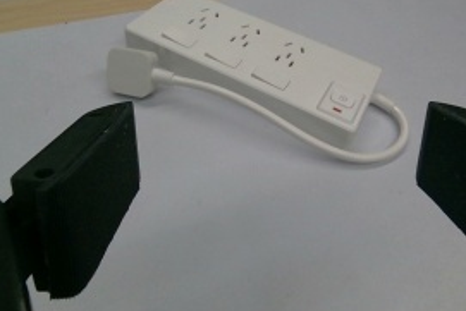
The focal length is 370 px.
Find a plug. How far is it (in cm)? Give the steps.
Pixel: (129, 69)
Opposite edges: (107, 70), (166, 75)
Apparent size = √((166 − 107)² + (75 − 70)²) = 59 px
True size ≈ 4.7 cm
Distance from the camera = focal length × true size / apparent size = 370 × 4.7 / 59 = 29.5 cm
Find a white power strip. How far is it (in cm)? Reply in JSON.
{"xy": [257, 64], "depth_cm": 31.0}
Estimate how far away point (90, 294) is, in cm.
20.2
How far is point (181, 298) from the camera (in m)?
0.21
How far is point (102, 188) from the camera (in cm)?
8.1
